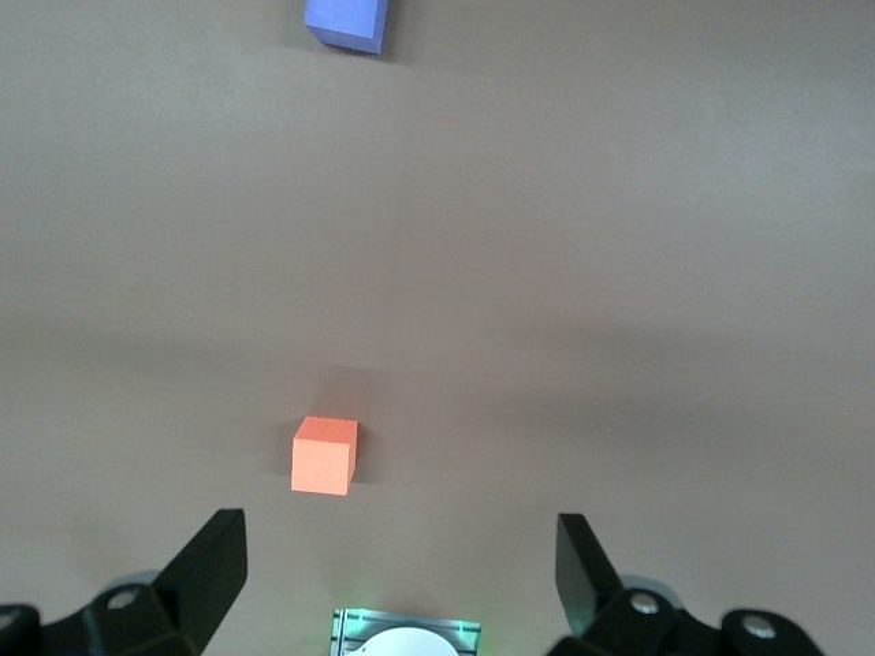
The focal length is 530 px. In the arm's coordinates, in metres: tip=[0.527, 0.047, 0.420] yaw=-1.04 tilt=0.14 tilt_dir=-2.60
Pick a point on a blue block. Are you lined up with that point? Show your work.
Blue block: at (347, 23)
Where the gripper would land: (426, 287)
Error right in the image ≈ -0.063 m
Error up in the image ≈ 0.241 m
Image right, in the arm's axes = (cos(yaw), sin(yaw)) = (cos(-1.04), sin(-1.04)) = (0.506, -0.862)
Image up, in the arm's axes = (-sin(yaw), cos(yaw)) = (0.862, 0.506)
Move = error right × image right + error up × image up = -0.063 × (0.506, -0.862) + 0.241 × (0.862, 0.506) = (0.176, 0.176) m
New position = tip + move = (0.527, 0.047) + (0.176, 0.176) = (0.703, 0.223) m
Length of the move = √(0.176² + 0.176²) = 0.249 m
Lined up (within 0.02 m)? 0.249 ≥ 0.02, so no
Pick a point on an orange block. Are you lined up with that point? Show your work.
Orange block: at (323, 443)
Where the gripper would land: (426, 287)
Error right in the image ≈ -0.109 m
Error up in the image ≈ -0.154 m
Image right, in the arm's axes = (cos(yaw), sin(yaw)) = (cos(-1.04), sin(-1.04)) = (0.506, -0.862)
Image up, in the arm's axes = (-sin(yaw), cos(yaw)) = (0.862, 0.506)
Move = error right × image right + error up × image up = -0.109 × (0.506, -0.862) + (-0.154) × (0.862, 0.506) = (-0.188, 0.016) m
New position = tip + move = (0.527, 0.047) + (-0.188, 0.016) = (0.339, 0.063) m
Length of the move = √((-0.188)² + 0.016²) = 0.189 m
Lined up (within 0.02 m)? 0.189 ≥ 0.02, so no
